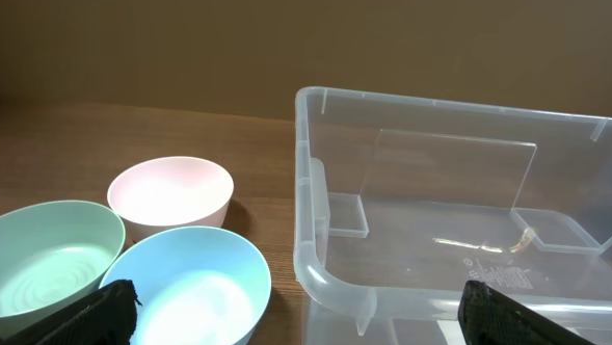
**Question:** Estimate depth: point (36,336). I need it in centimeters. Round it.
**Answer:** Roughly 6 cm.

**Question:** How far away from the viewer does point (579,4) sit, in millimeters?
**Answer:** 521 mm, roughly.

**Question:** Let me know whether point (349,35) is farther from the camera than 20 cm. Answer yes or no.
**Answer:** yes

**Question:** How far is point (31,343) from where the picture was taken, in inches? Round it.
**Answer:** Around 2 in.

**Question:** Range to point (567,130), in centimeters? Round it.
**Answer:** Point (567,130) sits about 39 cm away.

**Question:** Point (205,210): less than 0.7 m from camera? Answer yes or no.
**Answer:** yes

